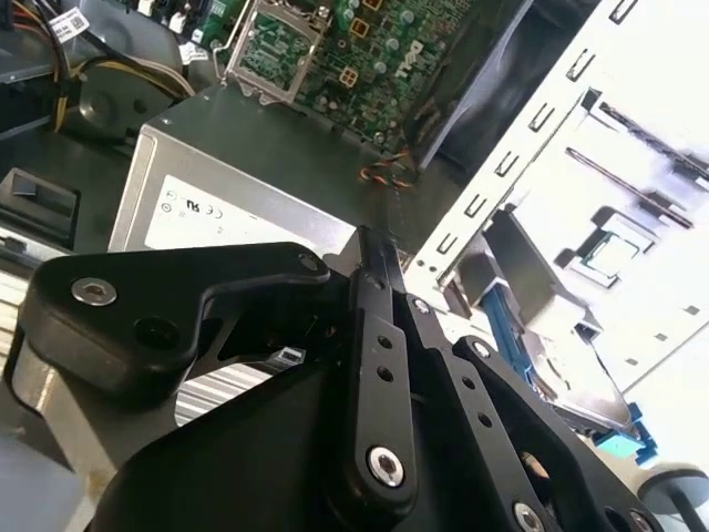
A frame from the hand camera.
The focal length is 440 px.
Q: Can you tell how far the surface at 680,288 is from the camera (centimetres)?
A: 42.3 centimetres.
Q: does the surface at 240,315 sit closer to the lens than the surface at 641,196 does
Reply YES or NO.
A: YES.
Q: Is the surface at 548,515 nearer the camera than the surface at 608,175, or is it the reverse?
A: The surface at 548,515.
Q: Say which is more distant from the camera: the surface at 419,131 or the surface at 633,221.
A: The surface at 633,221.
